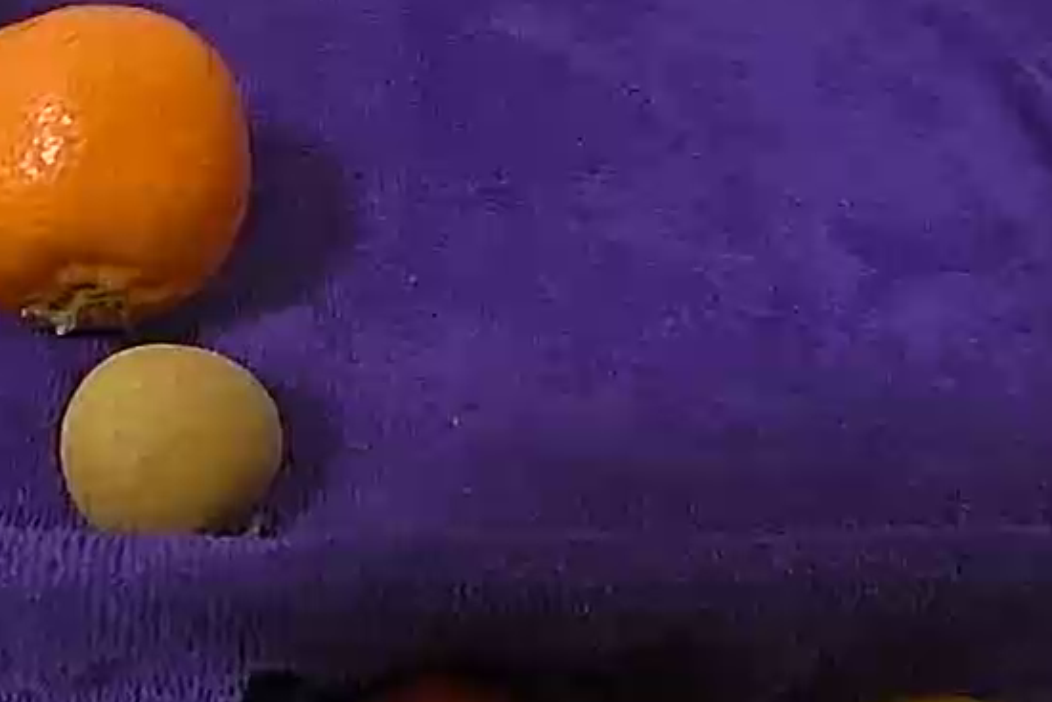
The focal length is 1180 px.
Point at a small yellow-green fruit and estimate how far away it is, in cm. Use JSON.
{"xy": [167, 440], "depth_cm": 12.6}
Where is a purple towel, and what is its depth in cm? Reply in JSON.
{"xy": [699, 131], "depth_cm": 20.8}
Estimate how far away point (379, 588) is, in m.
0.109
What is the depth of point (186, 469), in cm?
12.6
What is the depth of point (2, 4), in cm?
18.9
